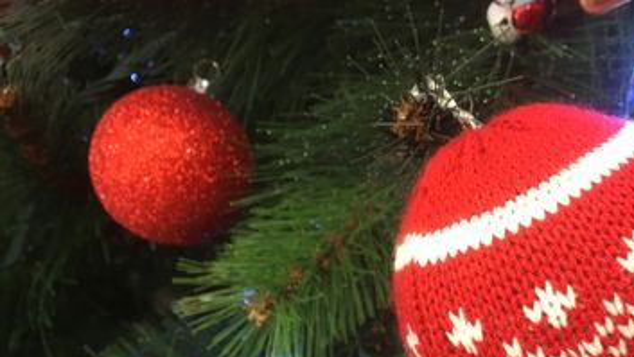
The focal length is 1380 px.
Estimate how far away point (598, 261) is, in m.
0.323
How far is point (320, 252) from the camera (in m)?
0.416
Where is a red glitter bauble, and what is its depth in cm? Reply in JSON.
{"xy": [169, 164], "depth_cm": 44.7}
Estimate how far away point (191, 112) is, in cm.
45.7
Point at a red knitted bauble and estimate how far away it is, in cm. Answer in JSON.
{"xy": [570, 284], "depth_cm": 32.3}
